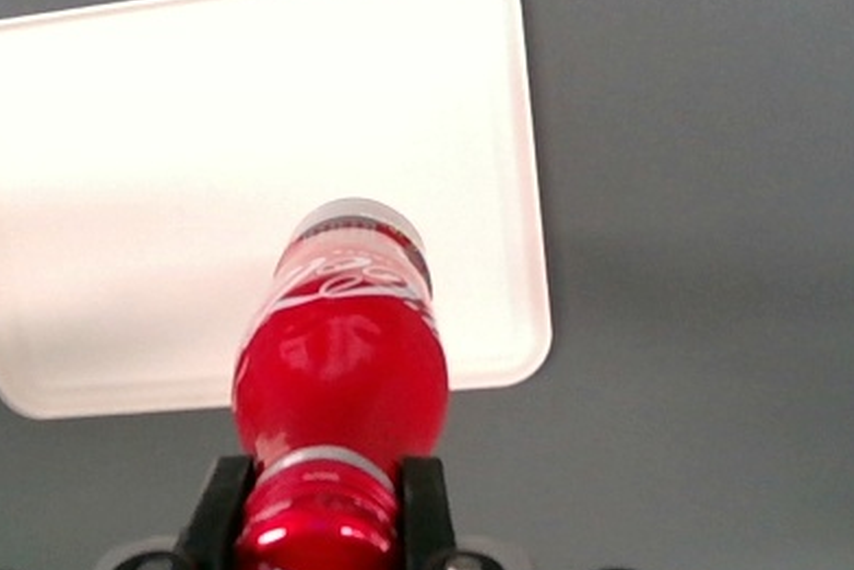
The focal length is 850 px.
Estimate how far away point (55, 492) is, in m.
0.605
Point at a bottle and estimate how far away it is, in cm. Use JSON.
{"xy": [344, 367], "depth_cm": 17.5}
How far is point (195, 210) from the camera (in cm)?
55.3
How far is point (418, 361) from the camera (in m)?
0.186
